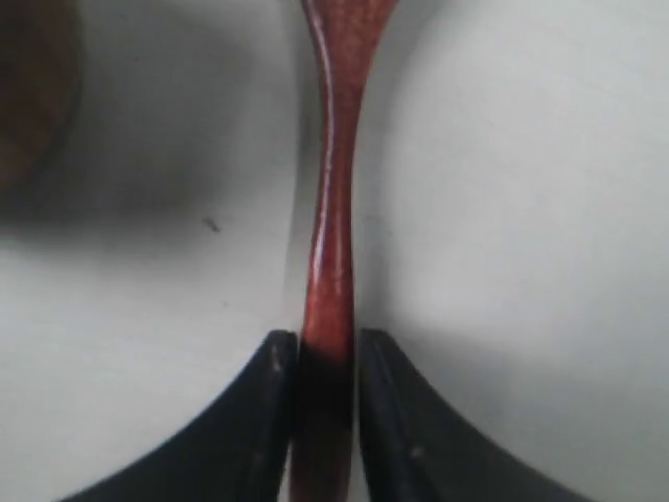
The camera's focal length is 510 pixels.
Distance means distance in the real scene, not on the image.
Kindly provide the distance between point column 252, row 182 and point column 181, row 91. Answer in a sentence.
The distance is about 2.8 cm.
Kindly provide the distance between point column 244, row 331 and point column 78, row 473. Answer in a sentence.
The distance is about 4.9 cm.
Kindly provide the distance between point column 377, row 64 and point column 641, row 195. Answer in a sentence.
The distance is about 9.0 cm.
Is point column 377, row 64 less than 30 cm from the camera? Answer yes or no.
yes
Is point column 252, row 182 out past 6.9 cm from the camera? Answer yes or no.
yes
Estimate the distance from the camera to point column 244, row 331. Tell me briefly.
Close to 13.0 cm.
